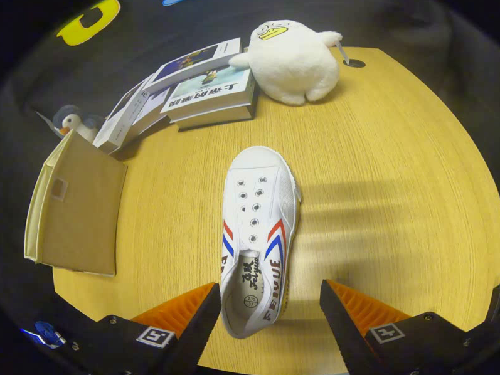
How much distance lies between the white plush duck at pixel (292, 59) and the white shoe at pixel (257, 235), point to point? I need it in cm. Return JSON.
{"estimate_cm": 28.4}

Which of these is closer to the viewer: the tabletop at pixel (395, 179) or the white shoe at pixel (257, 235)? Return JSON.
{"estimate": "white shoe"}

At what distance from the camera does the white plush duck at pixel (292, 59) appear? I need it in cm. Return JSON.
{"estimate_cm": 22.8}

Looking at the white shoe at pixel (257, 235), how wide is it? I need it in cm. Return JSON.
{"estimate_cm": 7.0}

